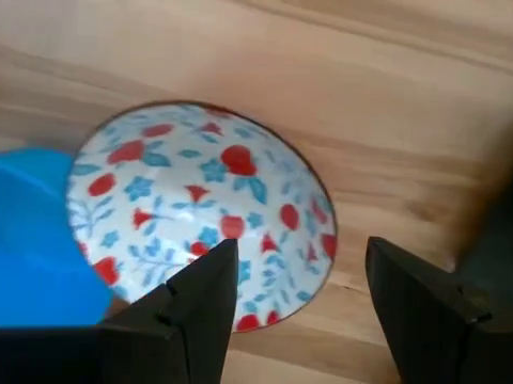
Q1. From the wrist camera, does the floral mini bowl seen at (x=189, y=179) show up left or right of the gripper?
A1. left

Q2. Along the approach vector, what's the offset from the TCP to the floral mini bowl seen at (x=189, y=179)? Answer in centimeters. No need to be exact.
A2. about 9 centimeters

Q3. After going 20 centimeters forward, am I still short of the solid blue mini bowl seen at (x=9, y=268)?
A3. no

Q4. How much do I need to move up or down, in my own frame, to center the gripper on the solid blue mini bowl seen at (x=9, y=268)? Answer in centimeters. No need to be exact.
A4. 8 centimeters down

